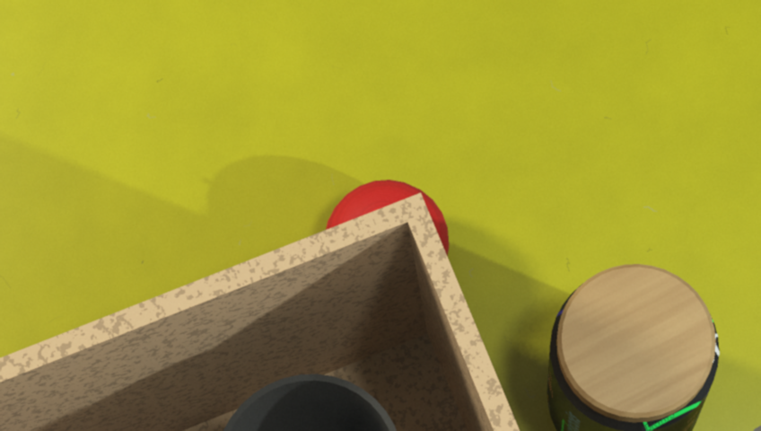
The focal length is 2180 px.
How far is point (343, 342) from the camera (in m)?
1.114
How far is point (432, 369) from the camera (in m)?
1.160
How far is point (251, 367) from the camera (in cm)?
109.1
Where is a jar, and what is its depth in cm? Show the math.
Pixel: (631, 354)
Edge pixels: (550, 347), (718, 347)
Apparent span = 718 - 550 = 168 px
Physical span: about 8.0 cm
Depth = focal length * physical span / apparent span = 2180 * 8.0 / 168 = 103.8 cm
